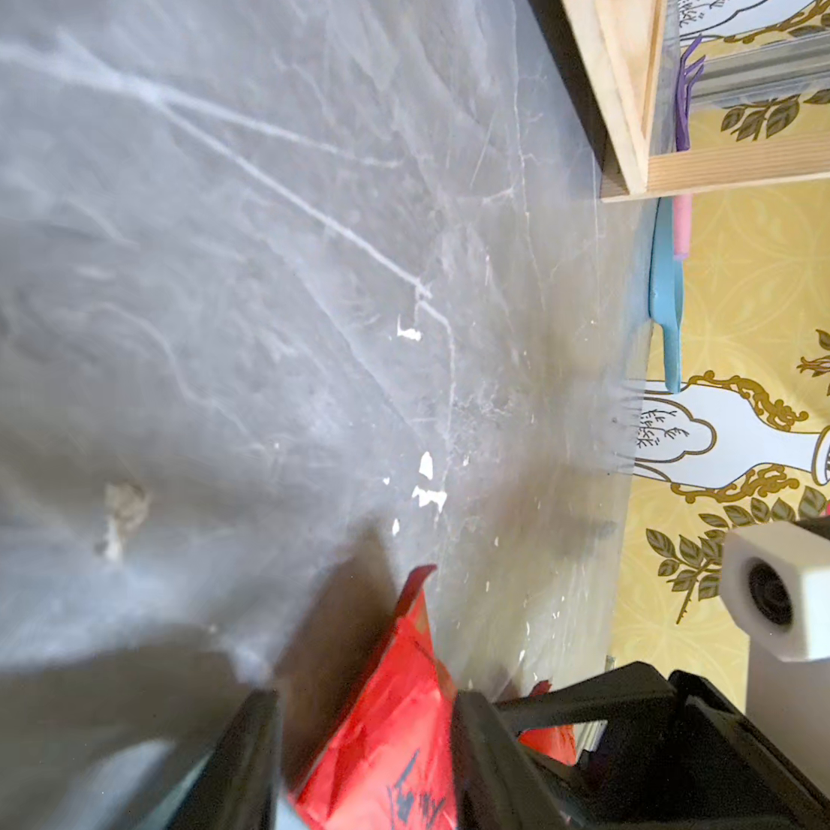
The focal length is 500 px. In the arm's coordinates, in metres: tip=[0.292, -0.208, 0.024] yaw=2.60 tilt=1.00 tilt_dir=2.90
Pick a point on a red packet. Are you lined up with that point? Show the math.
Red packet: at (373, 800)
Going straight down, the gripper lands at: (278, 677)
Offset right in the picture ≈ 0.009 m
Offset up in the picture ≈ -0.026 m
Picture right, in the arm's axes = (cos(yaw), sin(yaw)) = (cos(2.60), sin(2.60)) = (-0.857, 0.516)
Picture up, in the arm's axes = (-sin(yaw), cos(yaw)) = (-0.516, -0.857)
Move = offset right · picture right + offset up · picture up = 0.009 · (-0.857, 0.516) + (-0.026) · (-0.516, -0.857) = (0.006, 0.027) m
New position = tip + move = (0.292, -0.208) + (0.006, 0.027) = (0.298, -0.181) m
Length of the move = √(0.006² + 0.027²) = 0.028 m
Lined up (within 0.02 m)? 0.028 ≥ 0.02, so no
